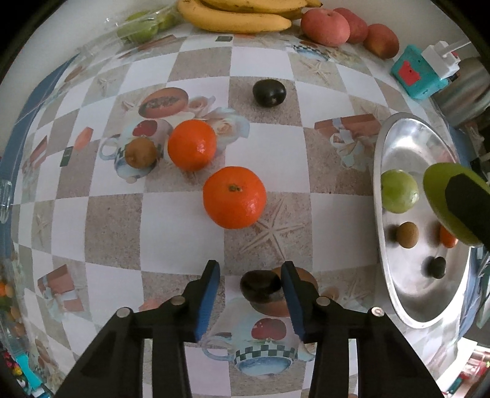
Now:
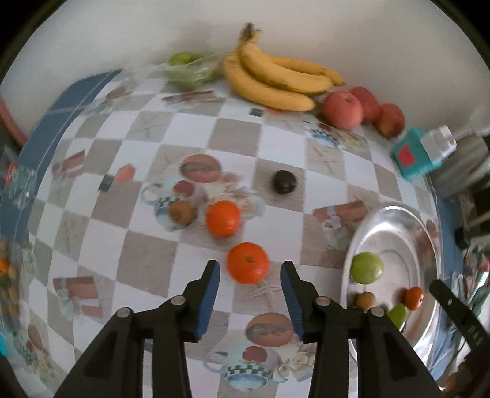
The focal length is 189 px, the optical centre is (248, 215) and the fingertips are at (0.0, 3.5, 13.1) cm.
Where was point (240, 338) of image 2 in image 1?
[244, 311]
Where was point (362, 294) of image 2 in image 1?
[401, 226]
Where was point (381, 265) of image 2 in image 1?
[415, 187]
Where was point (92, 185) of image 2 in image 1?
[55, 165]
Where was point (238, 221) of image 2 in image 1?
[213, 145]
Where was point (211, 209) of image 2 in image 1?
[172, 136]
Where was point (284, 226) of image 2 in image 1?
[280, 144]
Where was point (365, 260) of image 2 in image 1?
[396, 179]
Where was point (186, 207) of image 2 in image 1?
[144, 143]
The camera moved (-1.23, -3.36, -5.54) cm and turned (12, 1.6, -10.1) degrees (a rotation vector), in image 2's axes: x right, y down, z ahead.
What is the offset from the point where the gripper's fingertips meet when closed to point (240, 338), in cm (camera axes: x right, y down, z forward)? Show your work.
Same point in image 1: (244, 311)
Lens distortion: too large to triangulate
Depth by eye ≈ 16.5 cm
Right of the camera ≈ -0.8 cm
Down from the camera ≈ 12.7 cm
Offset = (right, down, depth) - fingertips = (-0.8, 12.7, 16.5) - (0.0, 3.5, 13.1) = (-0.8, 9.2, 3.4) cm
Would the fingertips close on that exact spot? no
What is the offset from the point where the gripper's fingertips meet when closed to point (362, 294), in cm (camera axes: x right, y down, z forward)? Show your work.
Same point in image 1: (401, 226)
Lens distortion: too large to triangulate
Depth by eye ≈ 18.3 cm
Right of the camera ≈ 13.8 cm
Down from the camera ≈ 9.6 cm
Offset = (right, down, depth) - fingertips = (13.8, 9.6, 18.3) - (0.0, 3.5, 13.1) = (13.8, 6.1, 5.2) cm
Would the fingertips close on that exact spot? no
